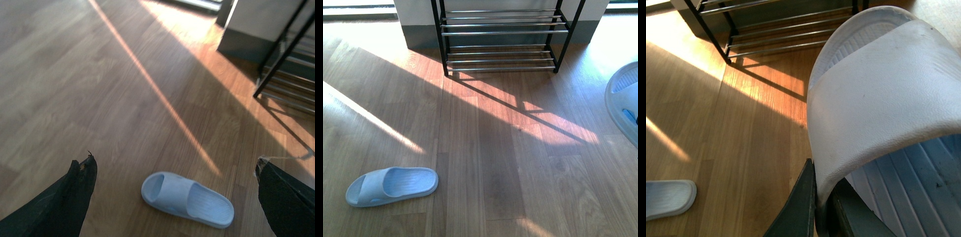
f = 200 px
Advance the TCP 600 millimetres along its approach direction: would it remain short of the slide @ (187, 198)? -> No
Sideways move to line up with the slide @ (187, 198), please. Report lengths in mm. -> 64 right
